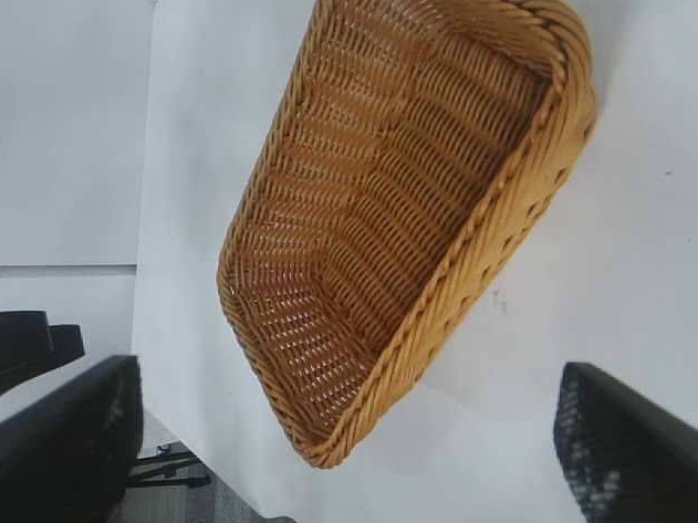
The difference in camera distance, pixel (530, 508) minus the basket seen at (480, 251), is 6 cm.
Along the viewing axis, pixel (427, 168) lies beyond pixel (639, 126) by 9 cm.
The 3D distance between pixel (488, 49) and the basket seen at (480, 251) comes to 15 cm.
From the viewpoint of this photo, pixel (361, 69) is 37 cm away.
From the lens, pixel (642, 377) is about 28 cm away.
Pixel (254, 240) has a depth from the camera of 41 cm.
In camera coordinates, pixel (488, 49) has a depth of 34 cm.
